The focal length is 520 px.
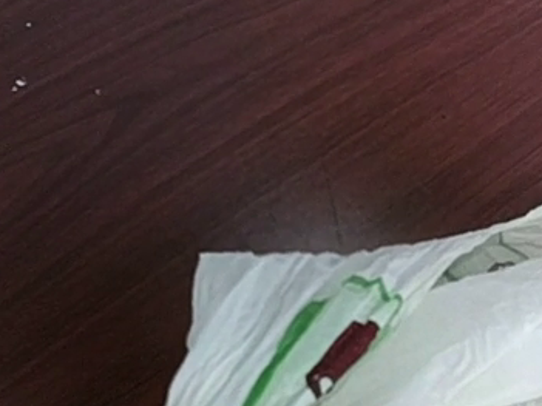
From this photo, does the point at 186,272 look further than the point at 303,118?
No

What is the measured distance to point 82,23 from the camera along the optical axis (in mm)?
315

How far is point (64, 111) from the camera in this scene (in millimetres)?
291

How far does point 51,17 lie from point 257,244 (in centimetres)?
21.0

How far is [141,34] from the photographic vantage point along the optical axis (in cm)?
31.2

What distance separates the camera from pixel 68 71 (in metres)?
0.302

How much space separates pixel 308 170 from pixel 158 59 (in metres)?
0.116

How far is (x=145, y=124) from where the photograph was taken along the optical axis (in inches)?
11.40

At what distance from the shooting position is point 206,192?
0.276 m

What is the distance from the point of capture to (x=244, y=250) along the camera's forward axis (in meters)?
0.264

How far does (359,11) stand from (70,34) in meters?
0.191

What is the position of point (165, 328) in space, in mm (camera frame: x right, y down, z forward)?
(-52, 61, 249)

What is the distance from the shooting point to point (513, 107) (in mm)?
301

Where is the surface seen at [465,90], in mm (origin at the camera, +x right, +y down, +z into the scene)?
(121, -71, 304)

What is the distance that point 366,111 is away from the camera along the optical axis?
29.6cm

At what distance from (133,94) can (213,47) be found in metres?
0.058

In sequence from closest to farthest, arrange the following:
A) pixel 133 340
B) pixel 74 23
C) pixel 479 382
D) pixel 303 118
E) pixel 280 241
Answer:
1. pixel 479 382
2. pixel 133 340
3. pixel 280 241
4. pixel 303 118
5. pixel 74 23

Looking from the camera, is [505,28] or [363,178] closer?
[363,178]

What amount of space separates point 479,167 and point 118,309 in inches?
8.43

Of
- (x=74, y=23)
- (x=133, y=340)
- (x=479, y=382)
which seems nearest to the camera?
(x=479, y=382)

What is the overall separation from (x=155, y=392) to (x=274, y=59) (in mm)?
200

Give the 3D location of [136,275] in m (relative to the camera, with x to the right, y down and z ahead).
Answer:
(-0.069, 0.037, 0.258)

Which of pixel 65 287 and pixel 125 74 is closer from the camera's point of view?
pixel 65 287
